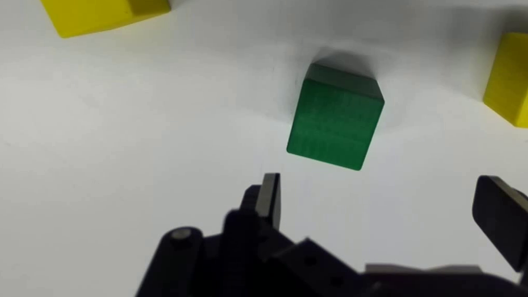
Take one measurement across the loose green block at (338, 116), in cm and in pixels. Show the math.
True size ≈ 5.0 cm
Edges: (296, 105), (376, 126)
Apparent size = √((376 − 296)² + (126 − 105)²) = 83 px
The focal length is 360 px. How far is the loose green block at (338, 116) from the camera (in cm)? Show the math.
Depth = focal length × true size / apparent size = 360 × 5.0 / 83 = 21.7 cm
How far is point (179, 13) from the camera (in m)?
0.246
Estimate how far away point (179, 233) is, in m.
0.105
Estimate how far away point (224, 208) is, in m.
0.308
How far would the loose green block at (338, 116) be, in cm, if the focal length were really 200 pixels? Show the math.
Depth = focal length × true size / apparent size = 200 × 5.0 / 83 = 12.0 cm
